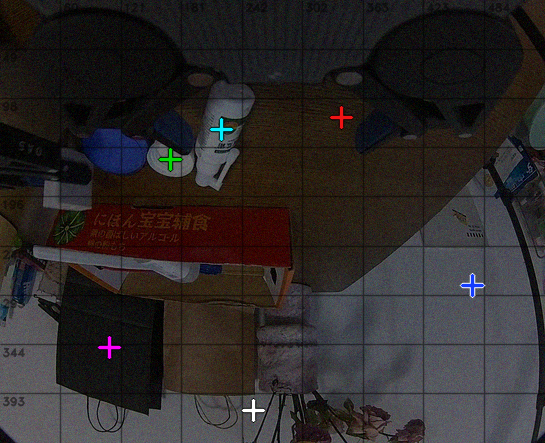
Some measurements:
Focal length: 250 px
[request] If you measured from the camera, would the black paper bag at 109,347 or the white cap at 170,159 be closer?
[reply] white cap
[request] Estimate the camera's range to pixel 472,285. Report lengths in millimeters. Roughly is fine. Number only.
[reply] 714
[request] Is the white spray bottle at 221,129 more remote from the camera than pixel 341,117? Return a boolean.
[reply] False
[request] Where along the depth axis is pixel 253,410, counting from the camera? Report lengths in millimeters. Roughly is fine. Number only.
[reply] 471
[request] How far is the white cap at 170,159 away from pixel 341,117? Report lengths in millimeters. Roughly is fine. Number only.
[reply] 140
